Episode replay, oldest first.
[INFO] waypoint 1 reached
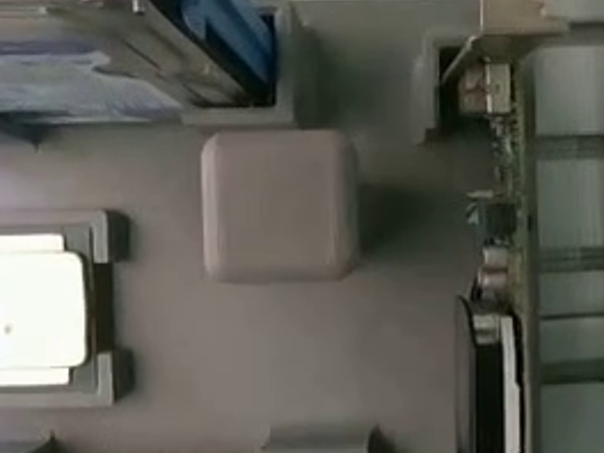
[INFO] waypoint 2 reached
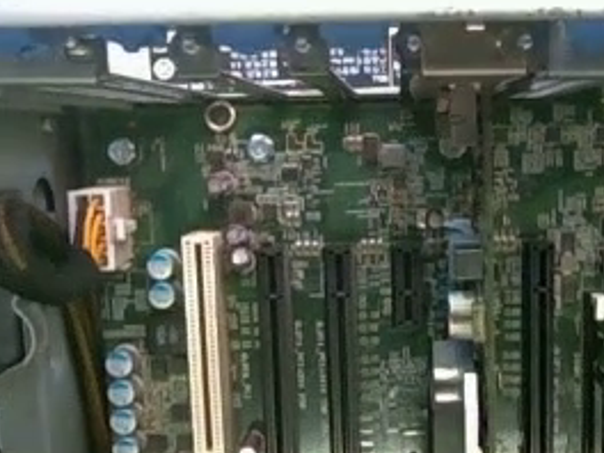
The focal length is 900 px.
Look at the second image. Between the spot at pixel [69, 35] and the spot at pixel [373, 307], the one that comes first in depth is the spot at pixel [69, 35].
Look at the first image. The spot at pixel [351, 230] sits 17.5 cm from the camera.
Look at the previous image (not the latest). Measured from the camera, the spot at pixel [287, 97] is 27.7 cm away.
